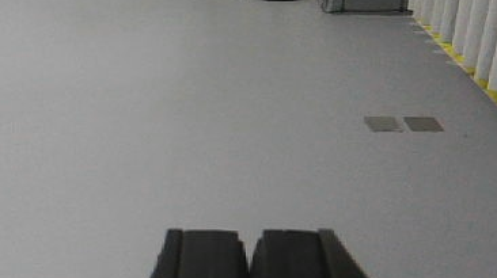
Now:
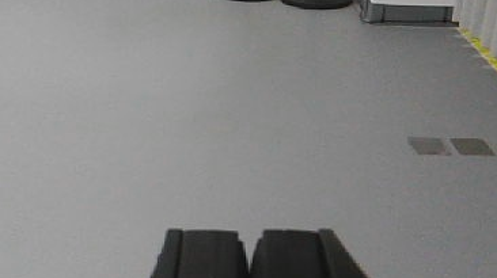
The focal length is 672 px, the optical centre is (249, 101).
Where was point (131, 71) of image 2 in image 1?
[99, 61]
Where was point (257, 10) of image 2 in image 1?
[221, 2]
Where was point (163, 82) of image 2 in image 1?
[131, 70]
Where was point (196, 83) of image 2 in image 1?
[162, 71]
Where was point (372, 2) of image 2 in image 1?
out of view
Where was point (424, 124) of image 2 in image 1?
[378, 104]
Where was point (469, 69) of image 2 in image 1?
[422, 54]
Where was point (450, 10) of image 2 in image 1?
out of view
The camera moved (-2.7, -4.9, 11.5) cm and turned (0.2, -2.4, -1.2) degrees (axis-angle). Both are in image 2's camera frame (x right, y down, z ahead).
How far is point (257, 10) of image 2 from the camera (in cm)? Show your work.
Same point in image 1: (221, 2)
Lens distortion: small
With the camera's turn undone = (221, 2) rotated by (-0.2, 2.4, 1.2) degrees = (251, 4)
Shift in x = 251 - 257 = -6 px, too small to triangulate
Depth ≈ 352.4 cm
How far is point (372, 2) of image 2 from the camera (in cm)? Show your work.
Same point in image 1: out of view, so can't triangulate
Depth ≈ 331.6 cm
